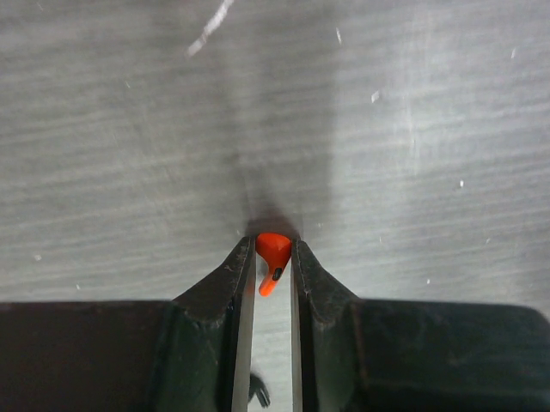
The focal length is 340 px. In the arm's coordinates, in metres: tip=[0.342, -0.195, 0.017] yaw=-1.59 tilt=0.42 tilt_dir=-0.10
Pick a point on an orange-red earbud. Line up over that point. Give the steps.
Orange-red earbud: pixel (273, 245)
Spot straight below the gripper: (270, 245)
Gap right in the image ≈ 0.001 m
Gap up in the image ≈ 0.002 m
Image right, in the arm's axes = (cos(yaw), sin(yaw)) = (cos(-1.59), sin(-1.59)) = (-0.019, -1.000)
Image up, in the arm's axes = (-sin(yaw), cos(yaw)) = (1.000, -0.019)
Move = gap right × image right + gap up × image up = 0.001 × (-0.019, -1.000) + 0.002 × (1.000, -0.019) = (0.002, -0.001) m
New position = tip + move = (0.342, -0.195) + (0.002, -0.001) = (0.344, -0.196) m
Length of the move = √(0.002² + (-0.001)²) = 0.002 m
Lined up before the move (within 0.02 m)? 0.002 < 0.02, so yes
